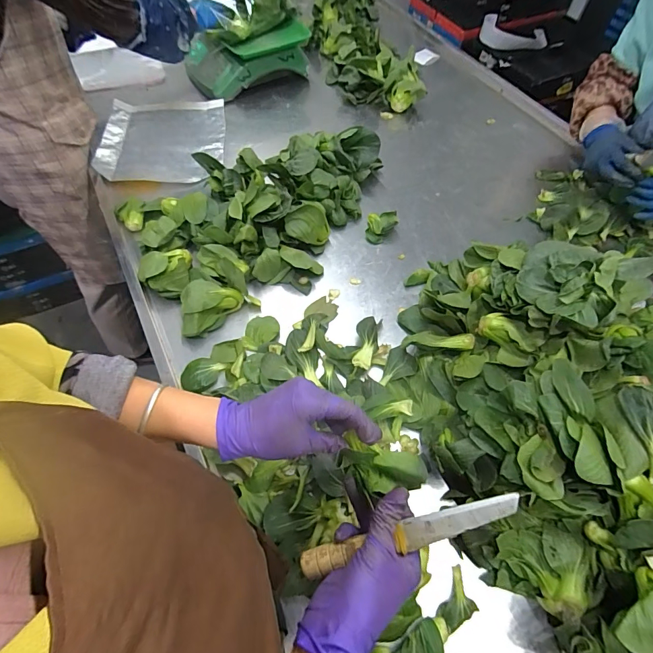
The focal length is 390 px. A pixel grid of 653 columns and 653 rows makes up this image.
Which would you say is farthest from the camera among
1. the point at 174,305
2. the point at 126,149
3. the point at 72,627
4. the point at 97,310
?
the point at 97,310

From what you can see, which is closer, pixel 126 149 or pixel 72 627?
pixel 72 627

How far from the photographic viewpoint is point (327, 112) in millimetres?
1064

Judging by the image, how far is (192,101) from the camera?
100.1cm

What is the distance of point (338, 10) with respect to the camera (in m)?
1.220

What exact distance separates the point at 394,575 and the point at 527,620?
0.266m

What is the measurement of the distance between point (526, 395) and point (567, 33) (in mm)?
2084

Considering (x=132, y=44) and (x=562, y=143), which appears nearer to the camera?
(x=132, y=44)

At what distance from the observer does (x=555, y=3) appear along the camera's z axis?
5.719 feet

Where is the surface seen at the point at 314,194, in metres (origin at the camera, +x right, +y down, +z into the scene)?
(-0.025, -0.260, 0.772)

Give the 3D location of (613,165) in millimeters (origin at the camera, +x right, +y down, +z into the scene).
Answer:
(535, -301, 728)

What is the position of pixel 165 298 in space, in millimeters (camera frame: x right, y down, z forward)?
(-281, -49, 681)

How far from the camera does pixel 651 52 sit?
0.751 meters

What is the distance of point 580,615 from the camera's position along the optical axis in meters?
0.416

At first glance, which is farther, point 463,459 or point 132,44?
point 132,44

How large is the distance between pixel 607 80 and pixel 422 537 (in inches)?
39.62

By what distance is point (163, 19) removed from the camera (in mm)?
764

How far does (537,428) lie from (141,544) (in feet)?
1.385

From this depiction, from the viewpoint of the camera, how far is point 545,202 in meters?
0.854

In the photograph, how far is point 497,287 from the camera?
56.6 cm

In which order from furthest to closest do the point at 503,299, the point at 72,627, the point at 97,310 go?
the point at 97,310 > the point at 503,299 > the point at 72,627

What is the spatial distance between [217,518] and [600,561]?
43.6 centimetres

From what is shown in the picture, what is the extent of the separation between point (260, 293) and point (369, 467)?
1.391ft
